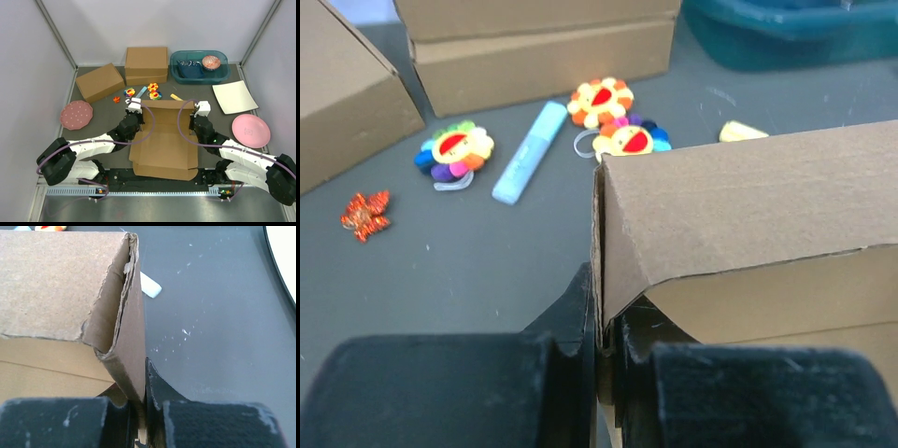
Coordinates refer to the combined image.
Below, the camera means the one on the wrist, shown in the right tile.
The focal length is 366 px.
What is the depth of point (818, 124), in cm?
39.2
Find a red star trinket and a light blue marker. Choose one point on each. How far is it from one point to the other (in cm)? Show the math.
Red star trinket: pixel (365, 213), depth ≈ 30.9 cm
Light blue marker: pixel (529, 155), depth ≈ 33.8 cm
Offset in the image plane ≈ 14.5 cm
Depth offset = 33.8 - 30.9 = 2.9 cm
Distance = √(offset in the image plane² + depth offset²) = √(14.5² + 2.9²) = 14.8 cm
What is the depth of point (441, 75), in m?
0.340
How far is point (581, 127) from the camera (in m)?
0.374
